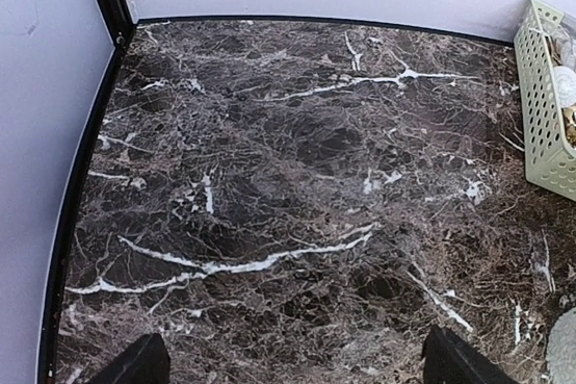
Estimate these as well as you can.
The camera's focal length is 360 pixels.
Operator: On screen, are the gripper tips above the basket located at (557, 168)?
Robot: no
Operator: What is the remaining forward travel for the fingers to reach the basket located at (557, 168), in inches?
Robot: 8.2 in
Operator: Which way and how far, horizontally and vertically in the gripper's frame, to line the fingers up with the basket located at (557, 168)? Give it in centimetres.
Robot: right 27.5 cm and down 3.7 cm
